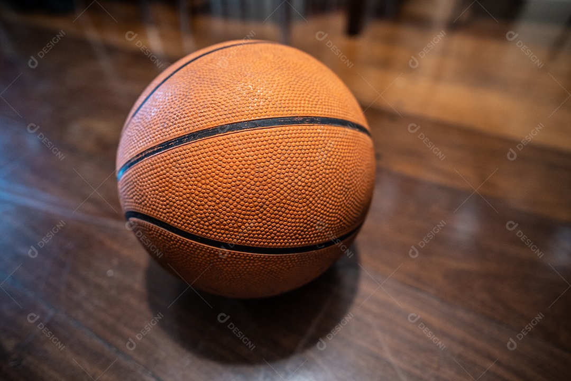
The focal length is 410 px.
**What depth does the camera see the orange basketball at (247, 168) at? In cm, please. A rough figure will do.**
35 centimetres.

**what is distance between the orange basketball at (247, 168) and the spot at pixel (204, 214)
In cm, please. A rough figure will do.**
6 centimetres.

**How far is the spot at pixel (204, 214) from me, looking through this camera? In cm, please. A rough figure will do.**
36 centimetres.

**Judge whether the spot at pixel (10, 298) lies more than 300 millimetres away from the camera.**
Yes.

